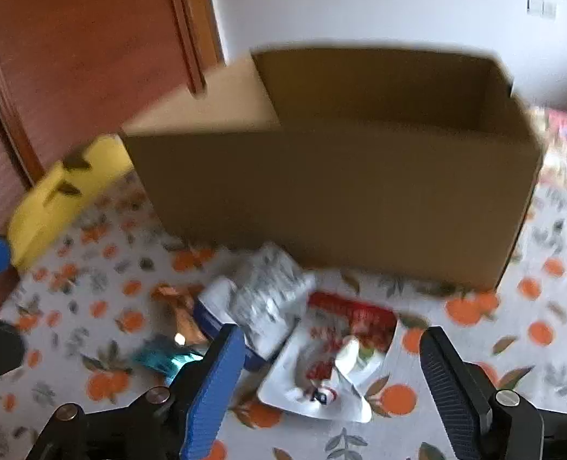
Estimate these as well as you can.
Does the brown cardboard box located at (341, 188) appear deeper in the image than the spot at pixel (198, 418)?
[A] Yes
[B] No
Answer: A
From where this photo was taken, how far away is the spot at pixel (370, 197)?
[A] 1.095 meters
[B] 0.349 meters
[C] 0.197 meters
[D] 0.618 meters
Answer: C
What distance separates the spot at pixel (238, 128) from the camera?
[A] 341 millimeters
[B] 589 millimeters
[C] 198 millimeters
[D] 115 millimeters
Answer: C
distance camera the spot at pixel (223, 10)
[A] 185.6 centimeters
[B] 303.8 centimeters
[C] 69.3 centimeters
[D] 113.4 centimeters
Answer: A
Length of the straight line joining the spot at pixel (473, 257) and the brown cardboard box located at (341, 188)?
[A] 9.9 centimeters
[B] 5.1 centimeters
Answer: A
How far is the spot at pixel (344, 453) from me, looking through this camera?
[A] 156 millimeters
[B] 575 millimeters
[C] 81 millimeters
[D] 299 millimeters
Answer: A
